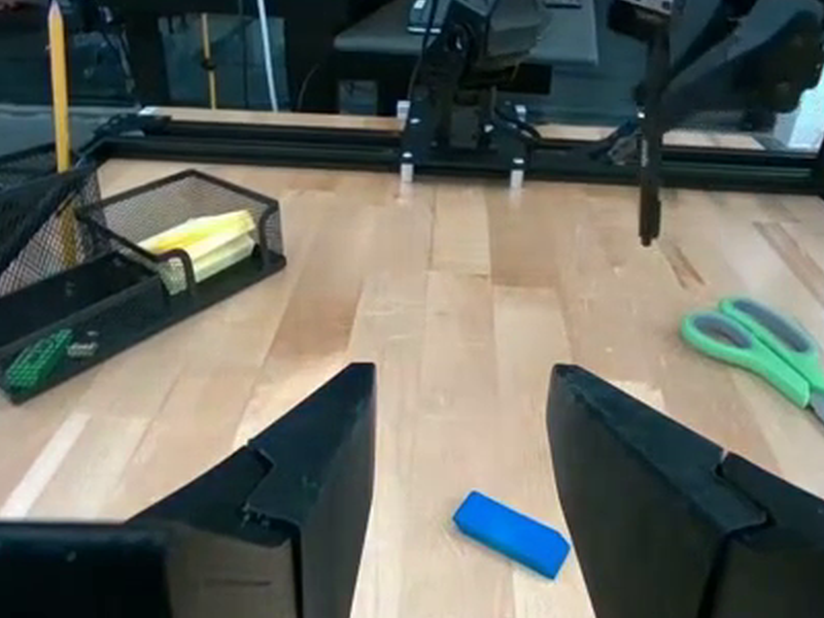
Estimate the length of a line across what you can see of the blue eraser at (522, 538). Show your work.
True span ≈ 5.1 cm
Opposite edges: (457, 506), (564, 559)
Span in pixels = √((564 - 457)² + (559 - 506)²) = 119 px
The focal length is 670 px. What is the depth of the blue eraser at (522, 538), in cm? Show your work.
Distance from the camera = focal length × true span / span in pixels = 670 × 5.1 / 119 = 28.7 cm
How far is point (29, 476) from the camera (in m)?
0.322
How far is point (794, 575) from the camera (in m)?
0.048
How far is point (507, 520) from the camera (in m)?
0.300
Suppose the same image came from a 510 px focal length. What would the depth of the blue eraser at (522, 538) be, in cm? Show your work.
Distance from the camera = focal length × true span / span in pixels = 510 × 5.1 / 119 = 21.9 cm
